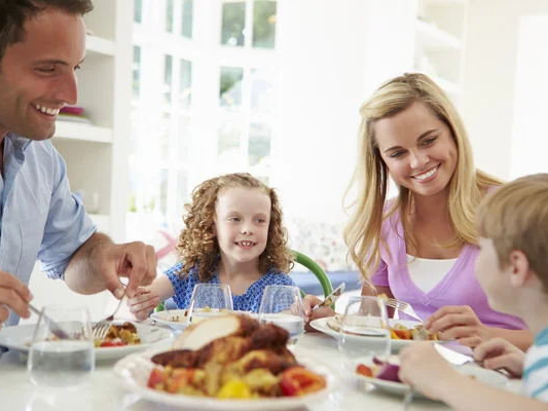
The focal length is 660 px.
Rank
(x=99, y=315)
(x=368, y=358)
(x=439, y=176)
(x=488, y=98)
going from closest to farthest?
1. (x=368, y=358)
2. (x=439, y=176)
3. (x=99, y=315)
4. (x=488, y=98)

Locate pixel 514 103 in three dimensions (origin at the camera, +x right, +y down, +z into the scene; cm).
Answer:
(256, -109, 697)

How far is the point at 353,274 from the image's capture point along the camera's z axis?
218 inches

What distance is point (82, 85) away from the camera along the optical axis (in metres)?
3.81

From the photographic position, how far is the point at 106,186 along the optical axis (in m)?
3.74

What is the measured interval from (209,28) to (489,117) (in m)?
3.20

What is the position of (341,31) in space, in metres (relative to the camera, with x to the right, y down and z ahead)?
(0.63, -1.63, 6.13)

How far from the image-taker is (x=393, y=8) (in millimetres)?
6059

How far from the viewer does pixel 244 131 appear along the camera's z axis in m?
6.24

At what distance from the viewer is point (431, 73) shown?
668cm

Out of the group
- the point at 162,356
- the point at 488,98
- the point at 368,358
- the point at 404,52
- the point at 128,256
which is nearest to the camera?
the point at 162,356

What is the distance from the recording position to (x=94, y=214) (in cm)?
373

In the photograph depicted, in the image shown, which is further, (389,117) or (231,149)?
(231,149)

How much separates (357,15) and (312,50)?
1.72 ft

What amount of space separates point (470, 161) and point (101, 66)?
2.42 meters

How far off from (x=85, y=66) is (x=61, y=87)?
237 centimetres

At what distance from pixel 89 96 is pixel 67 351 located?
10.1 feet

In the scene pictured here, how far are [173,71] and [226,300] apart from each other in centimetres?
441

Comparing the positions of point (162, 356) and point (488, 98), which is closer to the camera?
point (162, 356)

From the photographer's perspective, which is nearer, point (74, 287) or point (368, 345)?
point (368, 345)

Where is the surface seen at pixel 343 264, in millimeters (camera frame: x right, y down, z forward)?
(607, 514, 5695)

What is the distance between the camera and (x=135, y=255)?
155 centimetres

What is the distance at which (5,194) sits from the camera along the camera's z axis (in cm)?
163
